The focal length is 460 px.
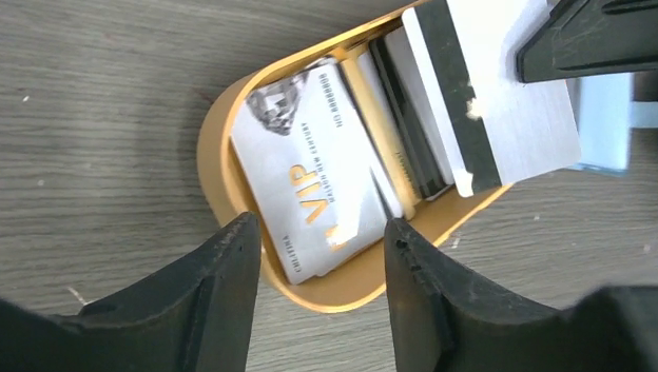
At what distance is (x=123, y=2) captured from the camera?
17.3cm

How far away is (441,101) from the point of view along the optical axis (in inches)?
7.39

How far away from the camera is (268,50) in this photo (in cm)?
20.5

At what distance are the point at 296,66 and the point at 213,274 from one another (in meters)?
0.116

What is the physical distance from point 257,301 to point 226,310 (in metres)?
0.114

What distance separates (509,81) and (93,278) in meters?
0.180

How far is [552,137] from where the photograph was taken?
188 millimetres

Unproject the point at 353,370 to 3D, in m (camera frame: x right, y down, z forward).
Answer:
(0.013, 0.095, 0.237)

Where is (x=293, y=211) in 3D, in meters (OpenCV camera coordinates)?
(-0.015, 0.011, 0.199)

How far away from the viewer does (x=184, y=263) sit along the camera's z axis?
100mm

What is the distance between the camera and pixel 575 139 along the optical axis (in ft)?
0.618

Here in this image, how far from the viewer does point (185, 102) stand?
18.7 centimetres

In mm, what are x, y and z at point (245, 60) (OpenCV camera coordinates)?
(-37, -56, 200)

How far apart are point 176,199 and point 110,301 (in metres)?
0.113

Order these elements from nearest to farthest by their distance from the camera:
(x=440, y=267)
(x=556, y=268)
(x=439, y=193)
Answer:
(x=440, y=267)
(x=439, y=193)
(x=556, y=268)

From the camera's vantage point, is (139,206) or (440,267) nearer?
(440,267)

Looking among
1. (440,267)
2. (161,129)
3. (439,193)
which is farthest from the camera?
(439,193)

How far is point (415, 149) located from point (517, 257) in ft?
0.414

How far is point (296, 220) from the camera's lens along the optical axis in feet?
0.658

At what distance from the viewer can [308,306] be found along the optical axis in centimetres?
17.0

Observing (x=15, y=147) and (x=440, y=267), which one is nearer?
(x=440, y=267)

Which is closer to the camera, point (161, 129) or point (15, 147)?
point (15, 147)
